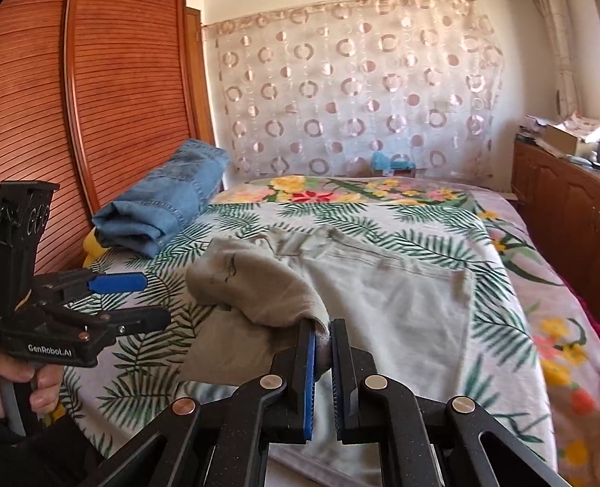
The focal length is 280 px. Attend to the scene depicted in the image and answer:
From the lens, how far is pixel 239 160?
2480 mm

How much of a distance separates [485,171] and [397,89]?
89.4cm

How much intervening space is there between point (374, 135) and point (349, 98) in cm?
34.3

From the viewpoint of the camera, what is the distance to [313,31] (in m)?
1.794

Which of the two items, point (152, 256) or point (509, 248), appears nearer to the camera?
point (152, 256)

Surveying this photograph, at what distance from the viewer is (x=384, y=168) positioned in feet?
6.568

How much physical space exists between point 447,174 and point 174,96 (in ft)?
6.155

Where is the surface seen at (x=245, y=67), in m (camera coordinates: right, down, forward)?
(-0.467, -1.444, 2.065)

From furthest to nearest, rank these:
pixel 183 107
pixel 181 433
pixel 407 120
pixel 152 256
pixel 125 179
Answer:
pixel 407 120
pixel 183 107
pixel 125 179
pixel 152 256
pixel 181 433

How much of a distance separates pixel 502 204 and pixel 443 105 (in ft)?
3.388

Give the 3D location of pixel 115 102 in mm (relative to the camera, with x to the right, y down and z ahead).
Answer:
(-733, -559, 882)

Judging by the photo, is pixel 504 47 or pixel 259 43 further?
pixel 259 43

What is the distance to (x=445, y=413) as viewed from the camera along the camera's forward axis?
0.206 feet

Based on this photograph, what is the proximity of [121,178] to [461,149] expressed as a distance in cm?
210.4

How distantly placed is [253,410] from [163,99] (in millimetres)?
1446

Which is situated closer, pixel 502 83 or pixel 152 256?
pixel 152 256

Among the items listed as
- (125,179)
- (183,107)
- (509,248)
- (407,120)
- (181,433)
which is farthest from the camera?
(407,120)

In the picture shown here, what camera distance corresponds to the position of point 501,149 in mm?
1720

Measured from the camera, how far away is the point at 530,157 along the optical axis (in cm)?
143.4

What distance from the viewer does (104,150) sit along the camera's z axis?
2.880 feet

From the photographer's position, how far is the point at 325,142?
2187 mm

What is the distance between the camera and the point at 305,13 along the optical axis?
5.680ft

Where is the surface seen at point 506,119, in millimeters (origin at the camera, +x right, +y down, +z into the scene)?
(1492, -947, 1615)
